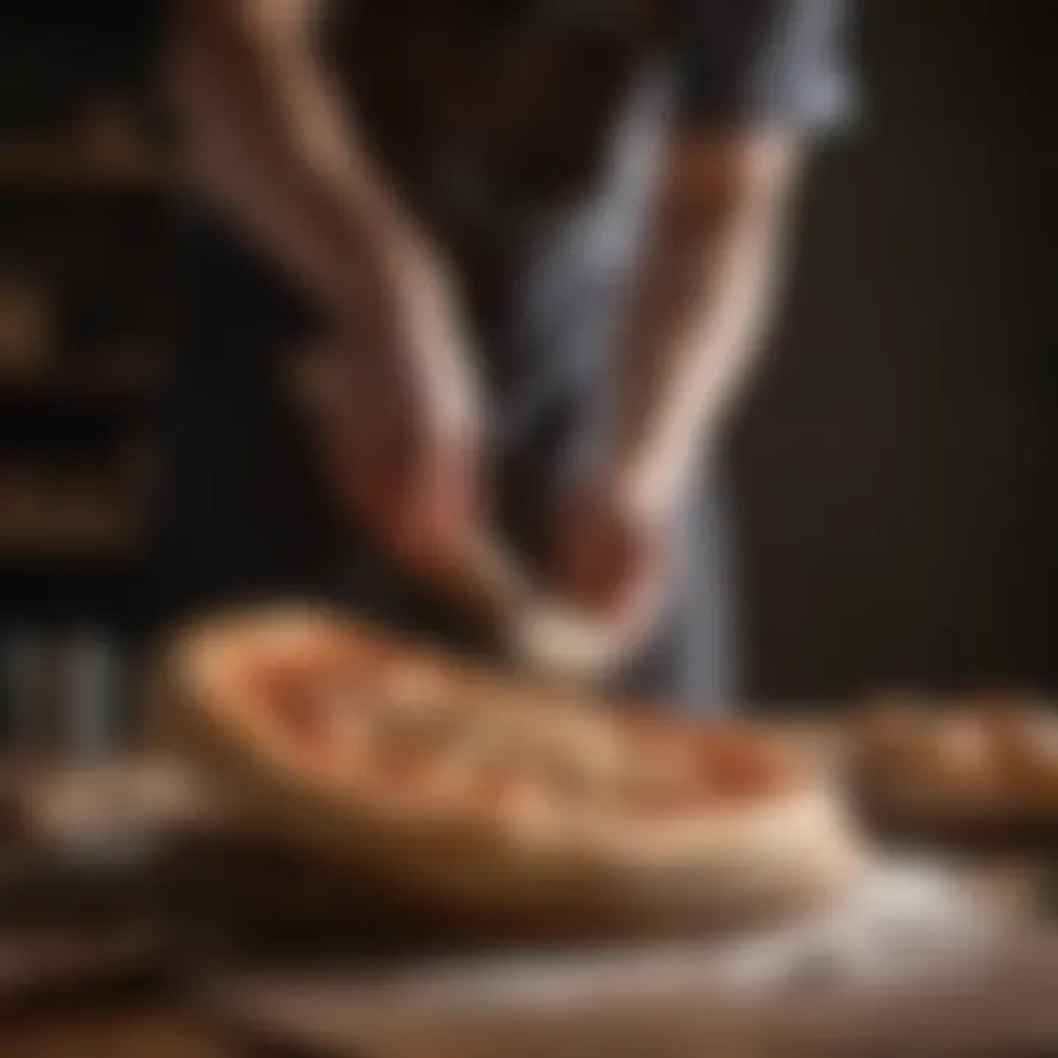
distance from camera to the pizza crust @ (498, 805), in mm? 1540 mm
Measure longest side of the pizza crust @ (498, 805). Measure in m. 0.310 m
